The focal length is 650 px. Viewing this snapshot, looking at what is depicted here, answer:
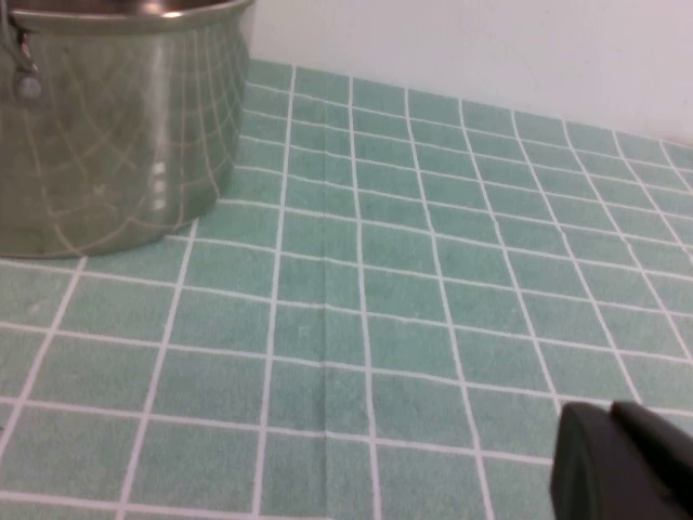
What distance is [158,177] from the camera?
333 millimetres

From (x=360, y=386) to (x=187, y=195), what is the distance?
141 millimetres

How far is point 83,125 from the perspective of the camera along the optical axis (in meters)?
0.286

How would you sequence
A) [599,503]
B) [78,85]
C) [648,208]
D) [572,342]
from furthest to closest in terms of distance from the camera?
[648,208]
[572,342]
[78,85]
[599,503]

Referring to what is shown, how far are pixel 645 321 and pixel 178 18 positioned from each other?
12.72 inches

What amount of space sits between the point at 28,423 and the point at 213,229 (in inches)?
6.00

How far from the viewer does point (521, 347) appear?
0.369 m

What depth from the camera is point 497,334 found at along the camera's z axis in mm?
372

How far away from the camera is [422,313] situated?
0.369 metres

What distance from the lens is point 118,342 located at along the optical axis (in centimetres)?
30.3

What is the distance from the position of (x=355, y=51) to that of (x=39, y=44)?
347 millimetres

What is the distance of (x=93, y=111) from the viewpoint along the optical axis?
0.932 ft

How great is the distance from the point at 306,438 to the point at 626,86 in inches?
18.67

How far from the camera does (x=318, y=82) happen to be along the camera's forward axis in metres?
0.550

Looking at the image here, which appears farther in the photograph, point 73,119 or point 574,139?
point 574,139

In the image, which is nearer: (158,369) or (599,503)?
(599,503)

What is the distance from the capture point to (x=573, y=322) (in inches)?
15.63

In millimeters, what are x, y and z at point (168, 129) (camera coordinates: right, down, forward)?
(-85, -70, 319)

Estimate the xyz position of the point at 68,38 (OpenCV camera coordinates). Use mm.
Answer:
(-106, -91, 254)

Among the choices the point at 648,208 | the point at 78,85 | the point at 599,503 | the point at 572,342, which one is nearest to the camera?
the point at 599,503

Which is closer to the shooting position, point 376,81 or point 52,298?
point 52,298

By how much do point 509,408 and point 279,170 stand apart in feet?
0.711

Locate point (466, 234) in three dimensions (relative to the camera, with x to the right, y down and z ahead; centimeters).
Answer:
(8.1, -2.6, 43.9)
